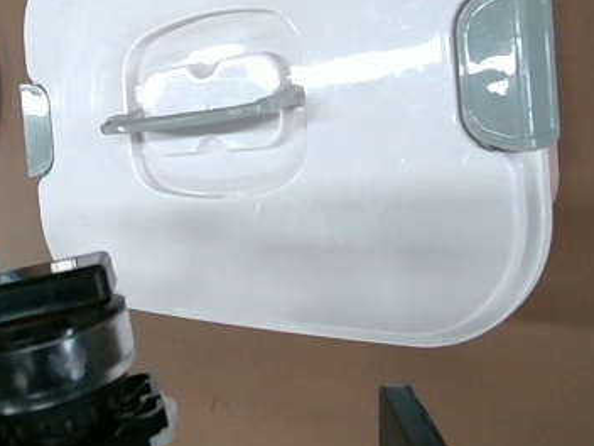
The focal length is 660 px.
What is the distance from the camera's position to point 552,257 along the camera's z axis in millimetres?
414

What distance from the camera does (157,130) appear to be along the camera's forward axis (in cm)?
36.8

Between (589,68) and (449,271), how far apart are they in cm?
18.0

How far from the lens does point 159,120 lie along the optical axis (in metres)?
0.352

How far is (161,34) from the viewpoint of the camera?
0.360 metres

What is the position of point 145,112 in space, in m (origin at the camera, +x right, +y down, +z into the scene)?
(-0.089, -0.065, 0.374)

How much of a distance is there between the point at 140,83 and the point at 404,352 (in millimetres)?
261

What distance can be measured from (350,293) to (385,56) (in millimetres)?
110

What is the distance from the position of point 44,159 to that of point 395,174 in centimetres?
25.3

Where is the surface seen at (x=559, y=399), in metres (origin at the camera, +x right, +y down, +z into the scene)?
(0.159, 0.106, 0.427)

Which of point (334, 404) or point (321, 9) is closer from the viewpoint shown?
point (321, 9)

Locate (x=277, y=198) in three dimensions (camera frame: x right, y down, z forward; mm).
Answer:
(-10, -13, 330)

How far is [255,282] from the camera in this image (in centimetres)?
34.6

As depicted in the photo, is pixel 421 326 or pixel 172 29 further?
pixel 172 29

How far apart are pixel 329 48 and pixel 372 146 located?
0.050m

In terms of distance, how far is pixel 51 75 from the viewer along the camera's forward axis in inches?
16.29

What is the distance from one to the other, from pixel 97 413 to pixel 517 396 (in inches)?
14.66

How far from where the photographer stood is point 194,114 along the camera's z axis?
1.120ft

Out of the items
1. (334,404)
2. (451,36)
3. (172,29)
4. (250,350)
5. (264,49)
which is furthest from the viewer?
(250,350)

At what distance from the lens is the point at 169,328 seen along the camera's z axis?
23.97 inches

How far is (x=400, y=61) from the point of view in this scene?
282 mm

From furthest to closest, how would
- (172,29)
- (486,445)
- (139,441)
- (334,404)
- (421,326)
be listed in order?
1. (334,404)
2. (486,445)
3. (172,29)
4. (421,326)
5. (139,441)

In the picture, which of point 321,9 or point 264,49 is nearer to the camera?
point 321,9
